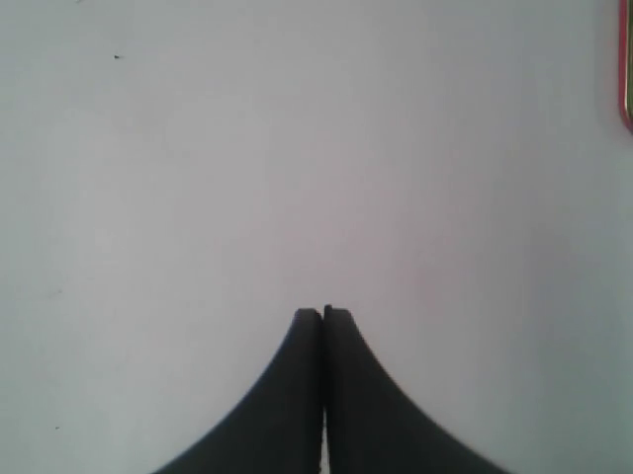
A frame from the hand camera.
Camera-to-pixel (604,403) range? Roughly is fine.
=> 27 cm.
Quick one: depth of pixel (58,288)? Roughly is fine.
=> 26 cm.
Find out if pixel (463,136) is farther than 70 cm from the camera
=> No.
How much distance separates the camera from pixel (543,459)? Roughly is fine.
=> 27 cm.
